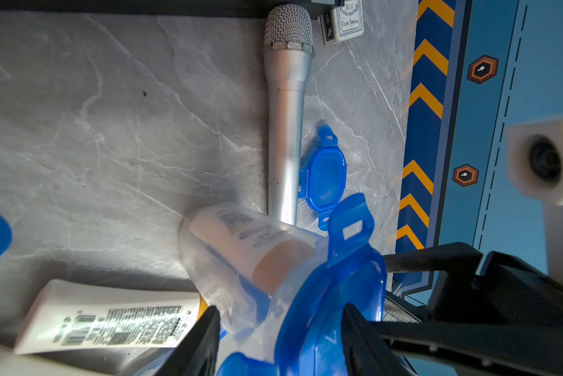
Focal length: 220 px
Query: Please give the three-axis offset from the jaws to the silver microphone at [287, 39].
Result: 0.005 meters right, 0.112 meters up and 0.155 meters forward to reach the silver microphone at [287, 39].
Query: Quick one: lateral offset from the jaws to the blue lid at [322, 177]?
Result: Close to 0.054 meters right.
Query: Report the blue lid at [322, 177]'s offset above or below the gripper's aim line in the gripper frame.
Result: For the arm to point straight at the blue lid at [322, 177], its up/down shift in the gripper frame is 0.026 meters down.
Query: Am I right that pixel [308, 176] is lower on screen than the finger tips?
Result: No.
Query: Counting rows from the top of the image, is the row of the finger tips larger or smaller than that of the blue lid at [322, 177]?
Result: The row number is larger for the finger tips.
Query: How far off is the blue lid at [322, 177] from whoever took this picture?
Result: About 0.290 meters.
